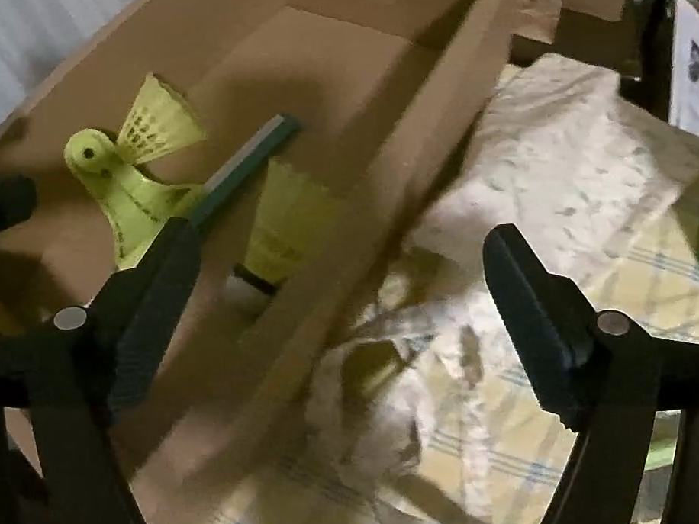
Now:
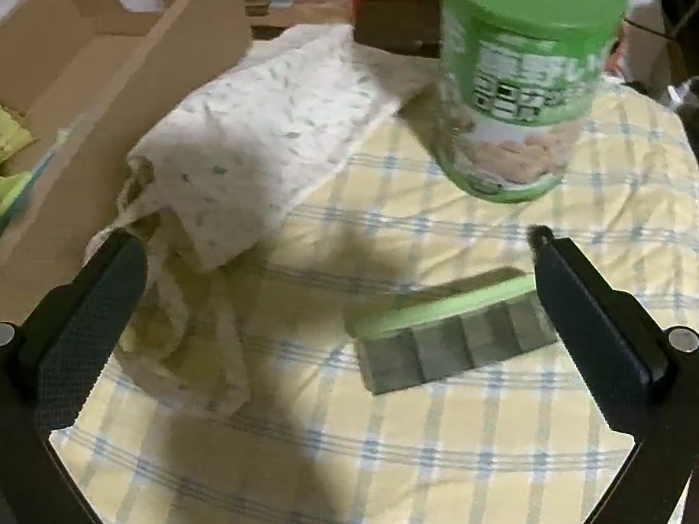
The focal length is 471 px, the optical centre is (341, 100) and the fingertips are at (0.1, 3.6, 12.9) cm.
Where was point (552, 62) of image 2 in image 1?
out of view
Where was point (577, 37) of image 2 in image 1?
out of view
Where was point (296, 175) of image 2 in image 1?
[572, 267]
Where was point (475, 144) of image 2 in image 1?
out of view
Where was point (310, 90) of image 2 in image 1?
[584, 153]
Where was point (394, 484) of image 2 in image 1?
out of view
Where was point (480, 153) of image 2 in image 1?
out of view
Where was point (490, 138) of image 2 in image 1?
out of view
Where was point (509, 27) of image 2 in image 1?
out of view
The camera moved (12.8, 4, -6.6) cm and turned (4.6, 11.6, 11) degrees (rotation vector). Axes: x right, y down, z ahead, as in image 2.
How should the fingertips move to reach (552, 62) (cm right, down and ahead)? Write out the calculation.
In image 1: out of view, so can't triangulate
Depth ~ 20.1 cm
Right of the camera ~ 9.7 cm
Down from the camera ~ -1.8 cm
Offset = (right, down, depth) - fingertips = (9.7, -1.8, 20.1) - (0.1, 3.6, 12.9) = (9.6, -5.4, 7.2) cm
Between the fingers? no
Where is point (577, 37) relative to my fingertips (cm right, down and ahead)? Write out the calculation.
In image 1: out of view, so can't triangulate
Depth ~ 19.0 cm
Right of the camera ~ 10.5 cm
Down from the camera ~ -2.8 cm
Offset = (right, down, depth) - fingertips = (10.5, -2.8, 19.0) - (0.1, 3.6, 12.9) = (10.4, -6.4, 6.1) cm
Between the fingers? no
